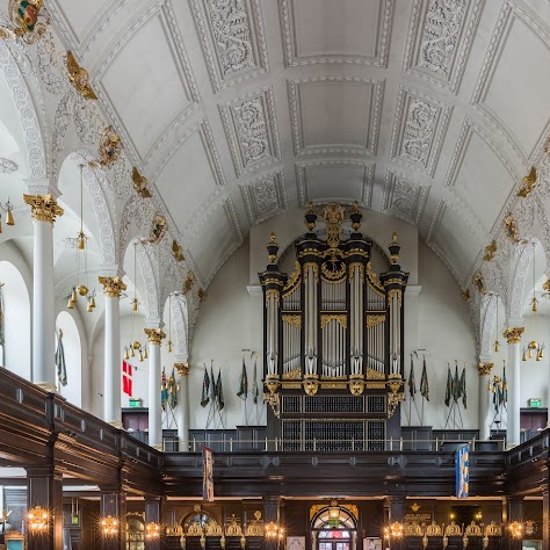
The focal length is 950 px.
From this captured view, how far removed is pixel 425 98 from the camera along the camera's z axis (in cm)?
2365

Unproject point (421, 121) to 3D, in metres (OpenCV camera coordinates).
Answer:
(3.86, -4.03, 25.00)

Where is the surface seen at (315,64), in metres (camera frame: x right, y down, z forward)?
(1.00, -5.18, 23.73)

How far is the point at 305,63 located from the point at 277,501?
468 inches

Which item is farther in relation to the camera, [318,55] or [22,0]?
[318,55]

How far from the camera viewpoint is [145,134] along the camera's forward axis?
22.2 metres

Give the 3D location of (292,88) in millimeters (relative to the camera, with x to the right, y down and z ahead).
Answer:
(479, -4799, 24882)

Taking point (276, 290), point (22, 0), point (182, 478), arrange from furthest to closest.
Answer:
point (276, 290), point (182, 478), point (22, 0)

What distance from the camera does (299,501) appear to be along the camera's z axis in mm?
29016

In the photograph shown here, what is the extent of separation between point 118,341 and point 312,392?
29.8 feet

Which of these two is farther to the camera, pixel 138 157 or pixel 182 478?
pixel 182 478

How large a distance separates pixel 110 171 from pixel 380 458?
438 inches

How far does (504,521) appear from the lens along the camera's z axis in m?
27.3

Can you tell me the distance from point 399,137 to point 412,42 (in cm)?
545

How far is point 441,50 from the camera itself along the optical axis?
2119cm

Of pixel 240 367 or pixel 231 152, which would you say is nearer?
pixel 231 152

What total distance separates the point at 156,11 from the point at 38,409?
788 centimetres

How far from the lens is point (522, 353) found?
3215cm

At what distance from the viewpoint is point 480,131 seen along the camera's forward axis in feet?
75.6

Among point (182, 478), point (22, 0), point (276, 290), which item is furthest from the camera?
point (276, 290)

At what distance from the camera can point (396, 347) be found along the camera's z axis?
102 feet

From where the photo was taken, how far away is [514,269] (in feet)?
82.5

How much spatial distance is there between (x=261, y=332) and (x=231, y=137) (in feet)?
28.8
